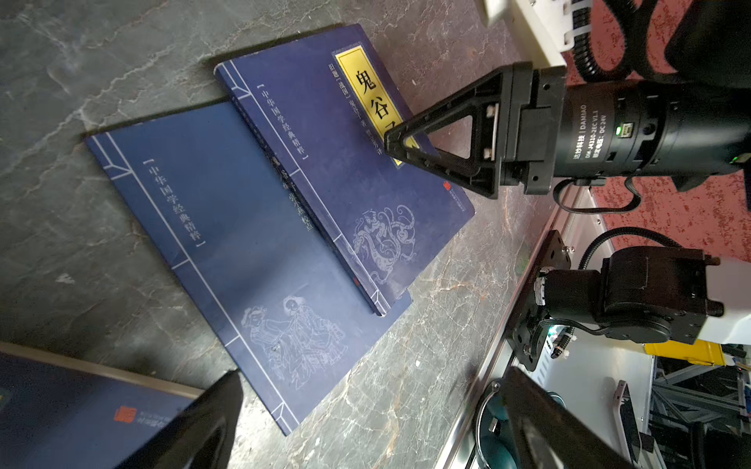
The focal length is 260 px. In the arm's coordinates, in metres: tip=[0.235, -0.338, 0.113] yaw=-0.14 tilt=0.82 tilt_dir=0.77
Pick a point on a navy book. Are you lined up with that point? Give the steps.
Navy book: pixel (280, 301)
Spot straight below the gripper: (290, 337)
Offset right in the image ≈ -0.007 m
Offset up in the image ≈ 0.021 m
Image right, in the arm's axes = (cos(yaw), sin(yaw)) = (cos(-0.14), sin(-0.14)) = (0.990, -0.140)
Image up, in the arm's axes = (-sin(yaw), cos(yaw)) = (0.140, 0.990)
Move = offset right × image right + offset up × image up = -0.007 × (0.990, -0.140) + 0.021 × (0.140, 0.990) = (-0.004, 0.022) m
Target = tip + move = (0.235, -0.338) + (-0.004, 0.022) = (0.231, -0.316) m
Distance to move = √((-0.004)² + 0.022²) = 0.022 m
Lined up (within 0.02 m)? 0.022 ≥ 0.02, so no
